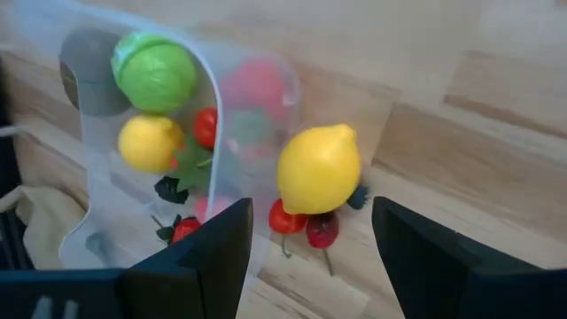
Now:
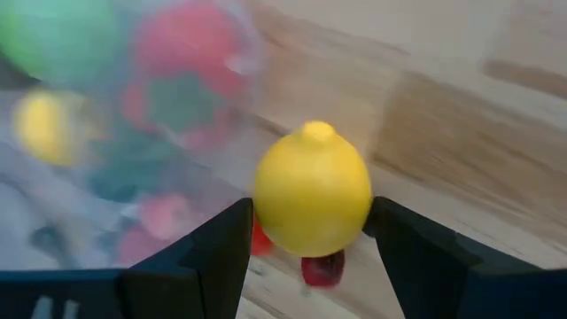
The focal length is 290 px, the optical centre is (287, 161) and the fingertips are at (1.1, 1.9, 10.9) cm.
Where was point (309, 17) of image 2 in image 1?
[332, 68]
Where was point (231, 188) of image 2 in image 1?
[268, 191]
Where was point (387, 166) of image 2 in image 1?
[382, 166]
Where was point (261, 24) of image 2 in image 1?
[299, 72]
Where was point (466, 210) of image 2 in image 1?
[440, 197]
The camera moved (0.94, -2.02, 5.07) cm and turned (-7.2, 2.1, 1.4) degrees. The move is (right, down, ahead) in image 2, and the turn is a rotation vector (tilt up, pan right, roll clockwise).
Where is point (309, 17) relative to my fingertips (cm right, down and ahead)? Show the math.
In image 1: (332, 68)
Lens distortion: small
Corrected for the turn = (332, 68) rotated by (7.2, -2.1, -1.4) degrees = (320, 25)
Shift in x = 320 − 309 = 11 px
Pixels from centre = 320 − 287 = 33 px
Depth = (focal length × move right − pixels from centre × move ahead) / shift = (290 × 0.94 − 33 × 5.07) / 11 = (272.6 − 167.31) / 11 = 105.29 / 11 = 9.6 cm
Right of the camera = (x − centre x) × depth / focal length = (309 − 287) × 9.6 / 290 = 0.7 cm
Down from the camera = (y − centre y) × depth / focal length = (17 − 161) × 9.6 / 290 = -4.8 cm
From the fingertips = (right, down, depth) − fingertips = (0.7, -4.8, 9.6) − (1.1, 1.9, 10.9) = (-0.4, -6.7, -1.3) cm
Between the fingers? no
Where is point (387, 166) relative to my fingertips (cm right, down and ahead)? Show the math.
In image 1: (382, 166)
Lens distortion: small
Corrected for the turn = (382, 166) rotated by (7.2, -2.1, -1.4) degrees = (371, 127)
Shift in y = 127 − 166 = -39 px
Pixels from centre = 127 − 161 = -34 px
Depth = (focal length × move down − pixels from centre × move ahead) / shift = (290 × (-2.02) − (-34) × 5.07) / (-39) = (-585.8 − (-172.38)) / (-39) = -413.42 / (-39) = 10.6 cm
Right of the camera = (x − centre x) × depth / focal length = (387 − 287) × 10.6 / 290 = 3.7 cm
Down from the camera = (y − centre y) × depth / focal length = (166 − 161) × 10.6 / 290 = 0.2 cm
From the fingertips = (right, down, depth) − fingertips = (3.7, 0.2, 10.6) − (1.1, 1.9, 10.9) = (2.6, -1.7, -0.3) cm
Between the fingers? maybe
